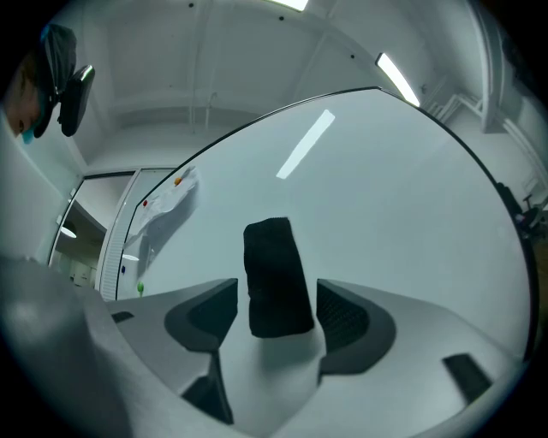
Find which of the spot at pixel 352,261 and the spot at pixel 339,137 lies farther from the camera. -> The spot at pixel 339,137
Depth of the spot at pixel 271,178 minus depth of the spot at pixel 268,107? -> Approximately -51.6 inches
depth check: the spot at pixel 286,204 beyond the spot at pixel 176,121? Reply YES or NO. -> NO
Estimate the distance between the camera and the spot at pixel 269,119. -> Approximately 12.0 inches
